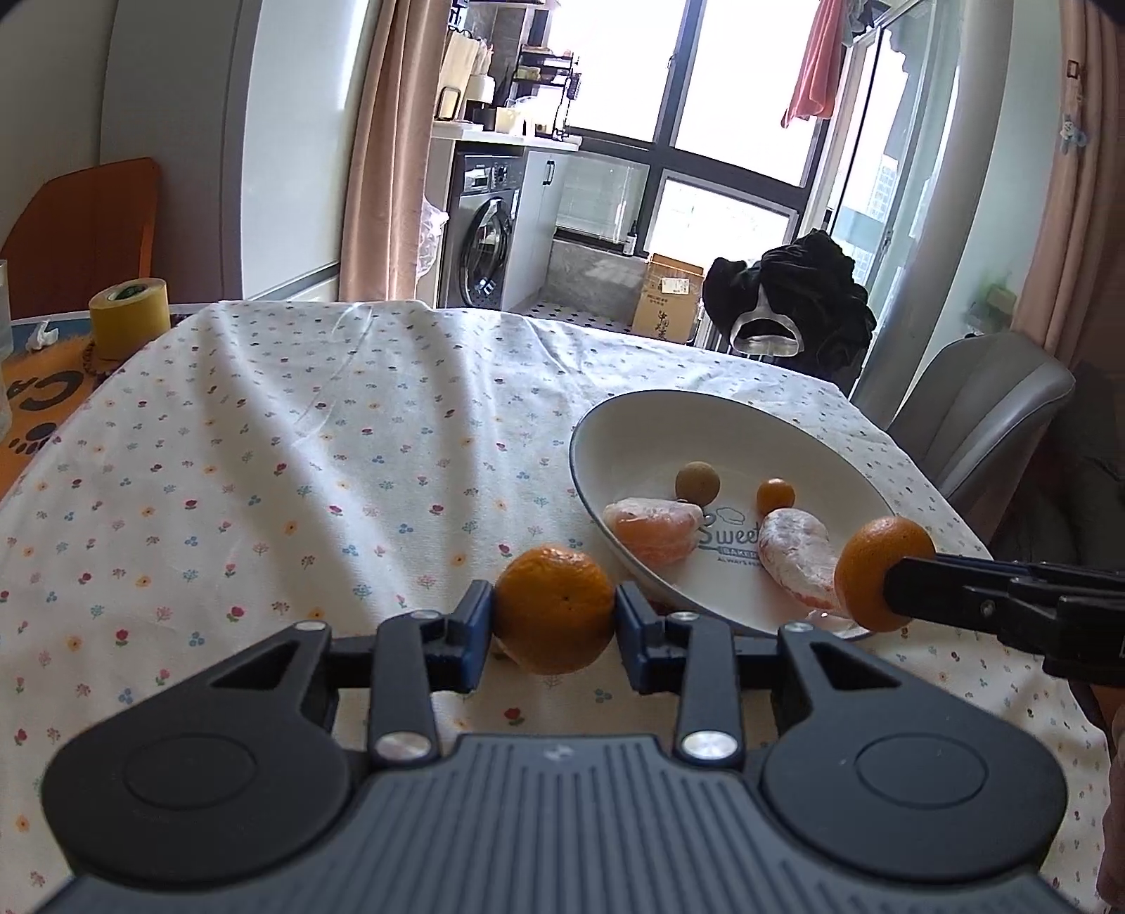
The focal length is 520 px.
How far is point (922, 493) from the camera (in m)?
0.382
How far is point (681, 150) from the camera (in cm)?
227.1
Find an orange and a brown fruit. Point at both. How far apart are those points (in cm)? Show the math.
Orange: at (553, 601), depth ≈ 12.7 cm
Brown fruit: at (697, 484), depth ≈ 28.6 cm
Difference in the image plane ≈ 8.3 cm
Depth difference = 28.6 − 12.7 = 15.9 cm
Distance = √(difference in the image plane² + depth difference²) = √(8.3² + 15.9²) = 17.9 cm
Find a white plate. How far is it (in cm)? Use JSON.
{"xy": [631, 446], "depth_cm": 30.5}
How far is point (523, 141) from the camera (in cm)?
167.4
